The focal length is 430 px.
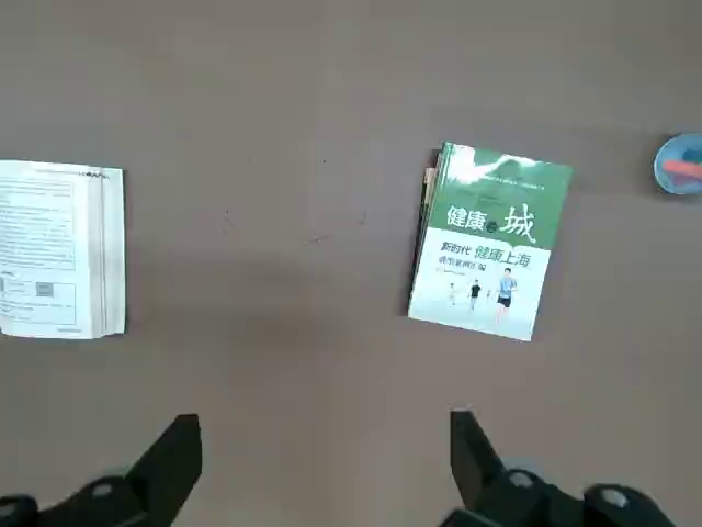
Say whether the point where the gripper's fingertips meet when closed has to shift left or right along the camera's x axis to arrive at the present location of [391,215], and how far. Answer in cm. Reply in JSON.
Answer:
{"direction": "right", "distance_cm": 6.3}

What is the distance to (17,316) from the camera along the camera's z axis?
0.599 meters

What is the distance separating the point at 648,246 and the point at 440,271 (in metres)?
0.312

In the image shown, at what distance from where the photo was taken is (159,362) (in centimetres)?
63.2

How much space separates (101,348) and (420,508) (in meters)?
0.545

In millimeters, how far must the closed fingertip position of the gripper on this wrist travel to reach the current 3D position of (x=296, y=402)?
512

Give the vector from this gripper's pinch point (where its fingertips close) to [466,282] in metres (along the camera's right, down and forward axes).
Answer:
(0.164, -0.031, 0.423)

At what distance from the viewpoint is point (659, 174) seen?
59.1 cm

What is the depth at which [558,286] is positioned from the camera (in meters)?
0.616

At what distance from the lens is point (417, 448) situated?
64.6 cm

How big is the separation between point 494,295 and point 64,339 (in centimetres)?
63.0

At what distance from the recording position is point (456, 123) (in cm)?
58.9

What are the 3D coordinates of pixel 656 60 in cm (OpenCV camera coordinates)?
(41.7, -28.0, 57.8)

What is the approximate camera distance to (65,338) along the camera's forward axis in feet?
2.061

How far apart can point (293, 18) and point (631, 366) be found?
698 mm

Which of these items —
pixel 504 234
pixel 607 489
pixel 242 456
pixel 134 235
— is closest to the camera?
pixel 607 489

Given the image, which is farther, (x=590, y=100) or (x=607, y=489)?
(x=590, y=100)

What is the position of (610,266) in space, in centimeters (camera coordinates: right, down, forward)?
(37.4, 0.1, 61.2)

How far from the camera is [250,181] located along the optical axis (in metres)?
0.600

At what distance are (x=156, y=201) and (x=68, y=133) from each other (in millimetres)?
153

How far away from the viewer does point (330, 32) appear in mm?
576

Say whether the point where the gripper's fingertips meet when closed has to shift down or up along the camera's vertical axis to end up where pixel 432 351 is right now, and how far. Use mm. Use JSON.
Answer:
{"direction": "down", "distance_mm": 73}

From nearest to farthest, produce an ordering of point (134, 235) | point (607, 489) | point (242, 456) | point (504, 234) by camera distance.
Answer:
point (607, 489) < point (504, 234) < point (134, 235) < point (242, 456)

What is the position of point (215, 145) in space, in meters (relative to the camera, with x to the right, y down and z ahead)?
(-0.192, -0.168, 0.595)

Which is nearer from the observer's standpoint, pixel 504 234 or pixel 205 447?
pixel 504 234

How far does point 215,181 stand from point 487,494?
22.84 inches

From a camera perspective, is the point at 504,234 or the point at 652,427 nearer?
the point at 504,234
